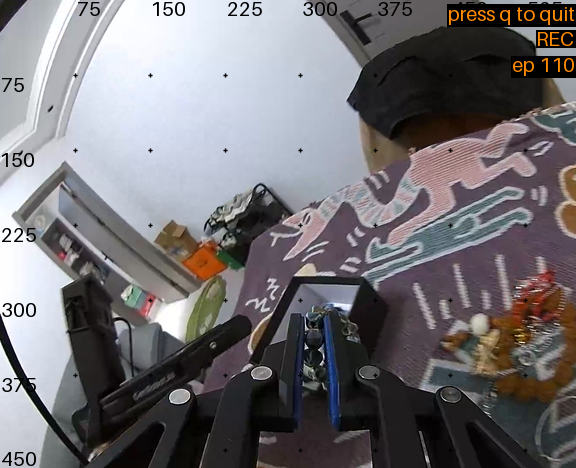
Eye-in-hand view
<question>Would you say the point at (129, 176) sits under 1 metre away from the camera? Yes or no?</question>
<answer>No</answer>
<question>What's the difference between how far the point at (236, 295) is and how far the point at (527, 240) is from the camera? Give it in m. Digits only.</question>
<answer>1.87</answer>
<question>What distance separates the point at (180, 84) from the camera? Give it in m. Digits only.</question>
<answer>1.50</answer>
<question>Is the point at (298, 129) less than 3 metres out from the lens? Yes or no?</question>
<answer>Yes</answer>
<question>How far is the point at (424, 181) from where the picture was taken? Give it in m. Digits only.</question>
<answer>0.34</answer>
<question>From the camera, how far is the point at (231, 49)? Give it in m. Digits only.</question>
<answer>1.31</answer>
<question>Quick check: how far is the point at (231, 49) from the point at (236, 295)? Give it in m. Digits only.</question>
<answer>1.77</answer>
